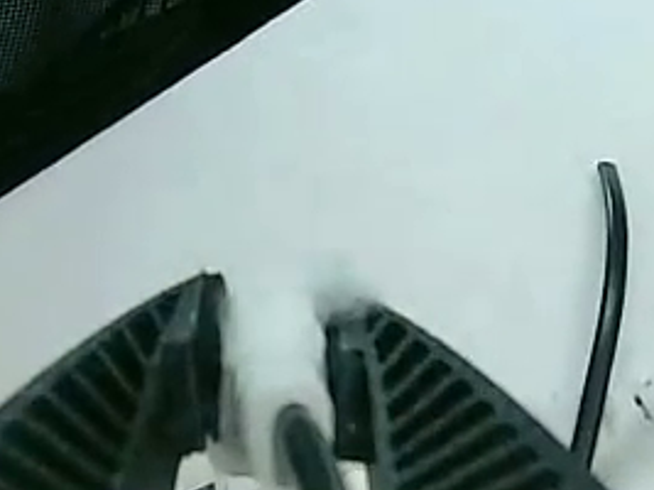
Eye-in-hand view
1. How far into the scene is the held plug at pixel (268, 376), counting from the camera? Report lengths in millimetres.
Approx. 127 millimetres
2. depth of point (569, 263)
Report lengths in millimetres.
Approx. 298 millimetres
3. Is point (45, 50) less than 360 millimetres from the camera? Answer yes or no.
No
